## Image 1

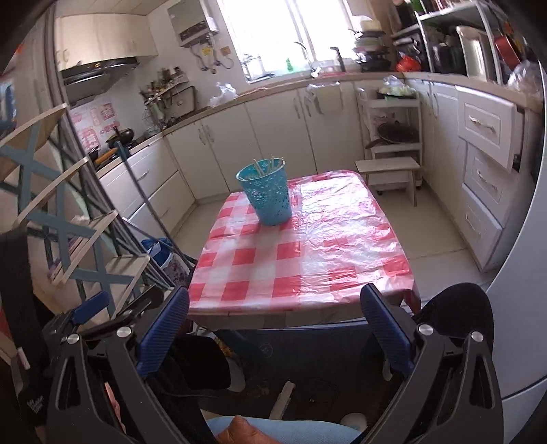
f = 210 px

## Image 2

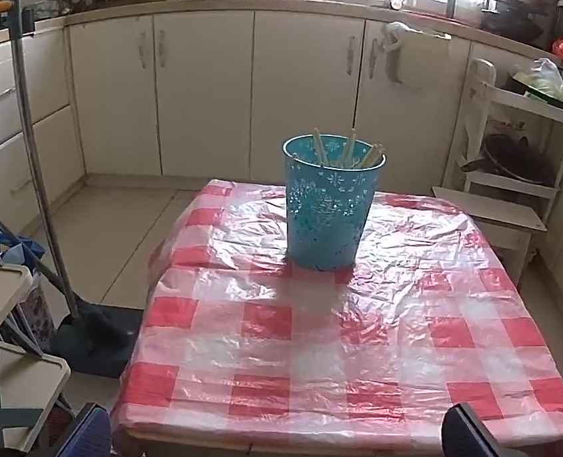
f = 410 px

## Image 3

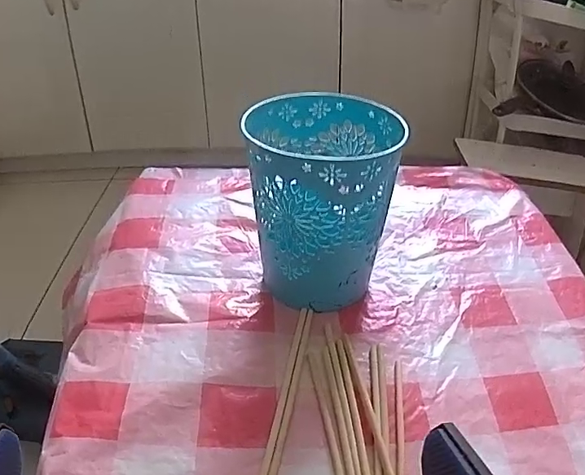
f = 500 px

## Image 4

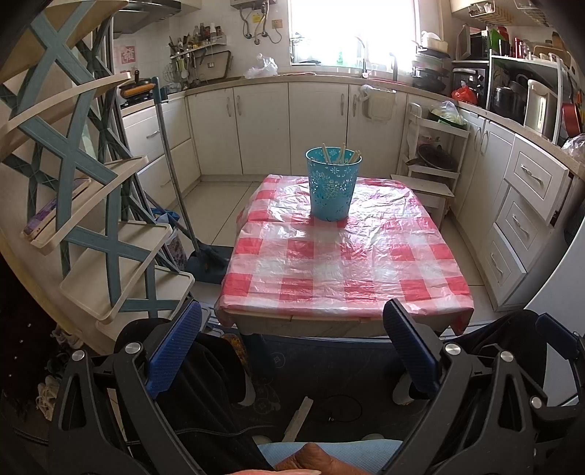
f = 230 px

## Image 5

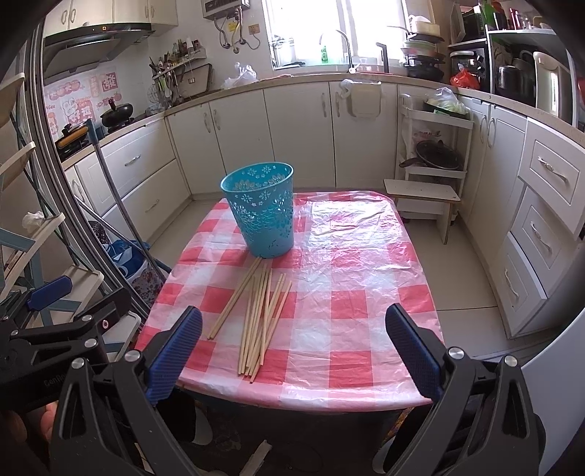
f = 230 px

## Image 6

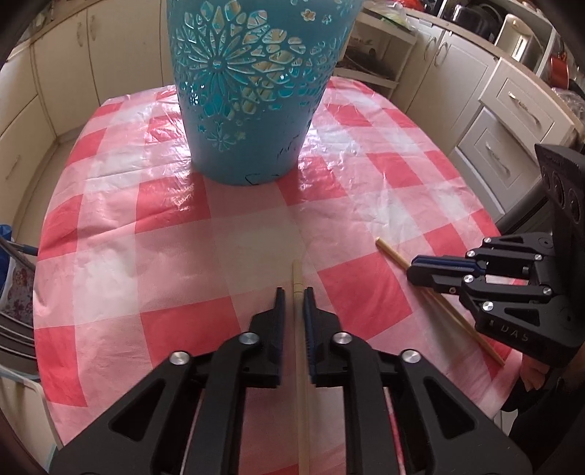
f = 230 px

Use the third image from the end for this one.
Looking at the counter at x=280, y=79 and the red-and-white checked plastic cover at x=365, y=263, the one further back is the counter.
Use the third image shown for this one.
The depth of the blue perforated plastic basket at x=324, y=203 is 36.7 cm.
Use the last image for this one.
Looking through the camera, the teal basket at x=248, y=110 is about 11.3 cm away.
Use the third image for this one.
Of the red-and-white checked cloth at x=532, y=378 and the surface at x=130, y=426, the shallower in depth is the surface at x=130, y=426.
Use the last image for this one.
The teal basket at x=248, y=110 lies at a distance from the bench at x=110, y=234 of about 12.8 cm.
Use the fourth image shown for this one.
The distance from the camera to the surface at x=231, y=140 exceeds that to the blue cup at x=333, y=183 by 98.4 cm.
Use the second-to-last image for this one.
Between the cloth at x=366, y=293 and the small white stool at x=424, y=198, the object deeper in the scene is the small white stool.
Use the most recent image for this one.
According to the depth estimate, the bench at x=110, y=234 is 12.4 cm from the camera.
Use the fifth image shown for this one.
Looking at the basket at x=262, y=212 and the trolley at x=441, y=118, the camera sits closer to the basket.
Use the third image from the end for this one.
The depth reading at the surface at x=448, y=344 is 6.6 cm.
